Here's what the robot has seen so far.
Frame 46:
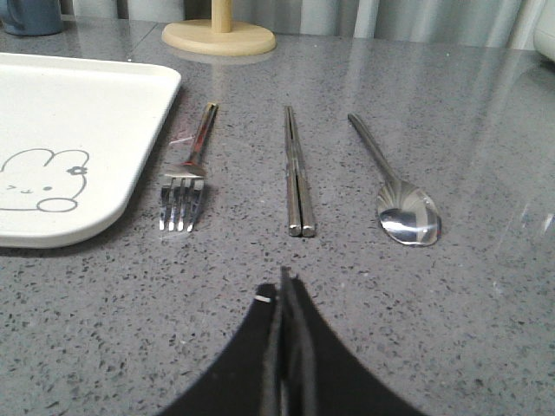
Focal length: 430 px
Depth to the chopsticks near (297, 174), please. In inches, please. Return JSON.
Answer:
{"estimate_in": 10.9}
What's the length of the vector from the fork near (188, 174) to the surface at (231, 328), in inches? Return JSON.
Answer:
{"estimate_in": 4.1}
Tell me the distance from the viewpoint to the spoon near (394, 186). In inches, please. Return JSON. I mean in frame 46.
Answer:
{"estimate_in": 11.1}
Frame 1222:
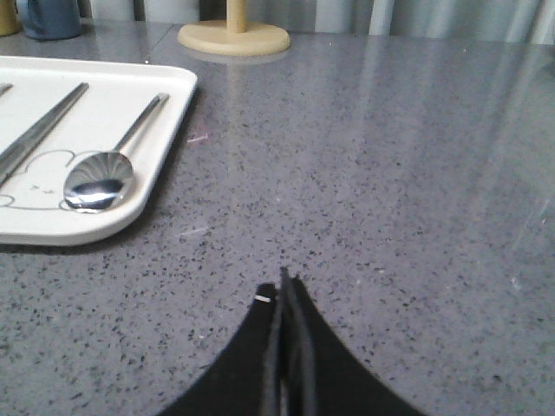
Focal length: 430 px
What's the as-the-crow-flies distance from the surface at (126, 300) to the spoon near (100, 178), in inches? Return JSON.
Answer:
{"estimate_in": 3.6}
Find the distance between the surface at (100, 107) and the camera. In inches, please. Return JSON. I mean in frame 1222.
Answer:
{"estimate_in": 14.1}
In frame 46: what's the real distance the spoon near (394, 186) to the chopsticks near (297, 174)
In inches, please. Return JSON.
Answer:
{"estimate_in": 2.5}
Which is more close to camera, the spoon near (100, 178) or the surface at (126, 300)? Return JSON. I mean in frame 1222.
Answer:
{"estimate": "surface at (126, 300)"}
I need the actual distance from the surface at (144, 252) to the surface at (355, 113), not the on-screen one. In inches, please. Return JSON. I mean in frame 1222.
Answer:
{"estimate_in": 9.6}
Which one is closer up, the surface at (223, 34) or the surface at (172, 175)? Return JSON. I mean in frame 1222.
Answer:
{"estimate": "surface at (172, 175)"}
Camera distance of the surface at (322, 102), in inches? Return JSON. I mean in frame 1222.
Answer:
{"estimate_in": 15.9}
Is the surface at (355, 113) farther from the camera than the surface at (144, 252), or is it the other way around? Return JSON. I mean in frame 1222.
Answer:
{"estimate": "surface at (355, 113)"}
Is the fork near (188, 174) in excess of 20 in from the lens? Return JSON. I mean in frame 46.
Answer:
{"estimate": false}
